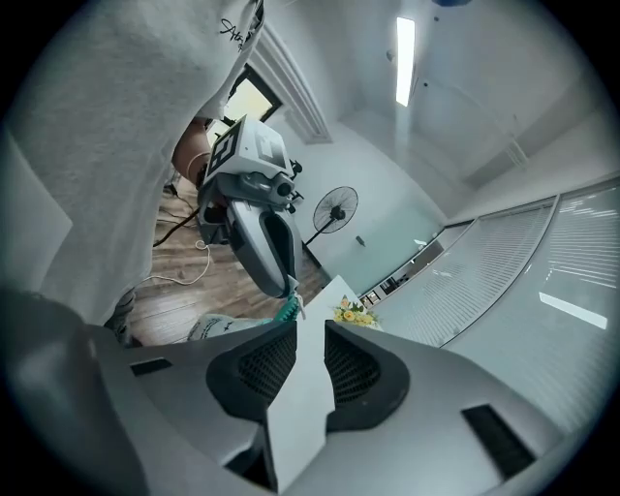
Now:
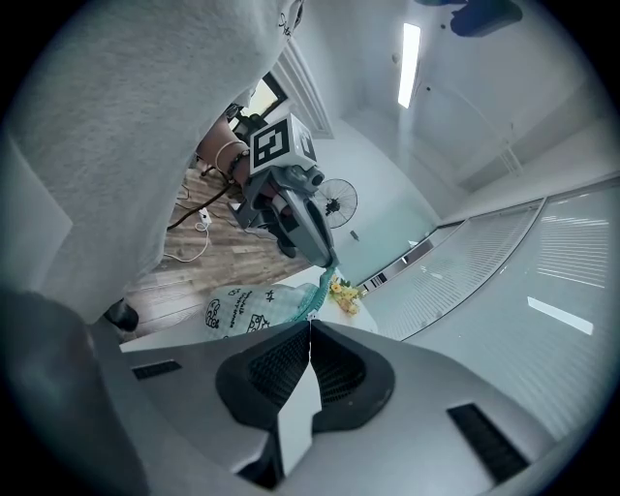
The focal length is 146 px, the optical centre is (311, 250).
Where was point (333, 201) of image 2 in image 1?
[334, 209]
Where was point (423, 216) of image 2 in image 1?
[430, 216]
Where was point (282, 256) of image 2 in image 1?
hidden
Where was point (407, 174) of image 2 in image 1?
[410, 174]
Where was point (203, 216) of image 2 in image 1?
hidden
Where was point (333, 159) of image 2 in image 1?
[334, 164]
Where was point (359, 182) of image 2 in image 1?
[362, 186]
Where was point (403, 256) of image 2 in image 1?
[412, 258]
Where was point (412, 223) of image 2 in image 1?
[418, 224]
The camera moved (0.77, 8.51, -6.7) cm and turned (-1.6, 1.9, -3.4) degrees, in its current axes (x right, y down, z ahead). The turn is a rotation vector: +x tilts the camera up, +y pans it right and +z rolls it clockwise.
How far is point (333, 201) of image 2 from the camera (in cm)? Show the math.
Same point in image 1: (334, 209)
Lens distortion: small
Without the rotation = (334, 209) rotated by (1.6, -1.9, 3.4) degrees = (332, 206)
Disparity in y = 206 − 201 = 5 px, too small to triangulate
Estimated depth ≈ 216.7 cm
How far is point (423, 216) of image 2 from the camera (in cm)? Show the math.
Same point in image 1: (430, 216)
Lens distortion: too large to triangulate
Estimated depth ≈ 223.1 cm
